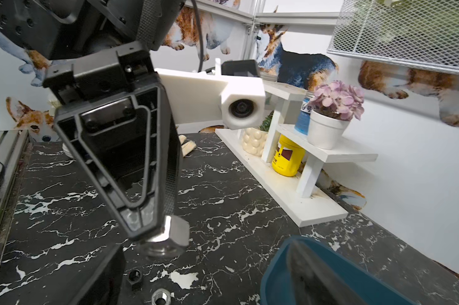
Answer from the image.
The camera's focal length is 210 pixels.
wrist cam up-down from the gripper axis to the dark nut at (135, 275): Down by 20.8 cm.
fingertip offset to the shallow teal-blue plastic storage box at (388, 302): Right by 23.9 cm, then down by 22.1 cm, then forward by 9.3 cm.
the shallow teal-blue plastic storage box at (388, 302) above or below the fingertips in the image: Below.
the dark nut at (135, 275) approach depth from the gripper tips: 11.5 cm.
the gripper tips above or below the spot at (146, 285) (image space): Above.
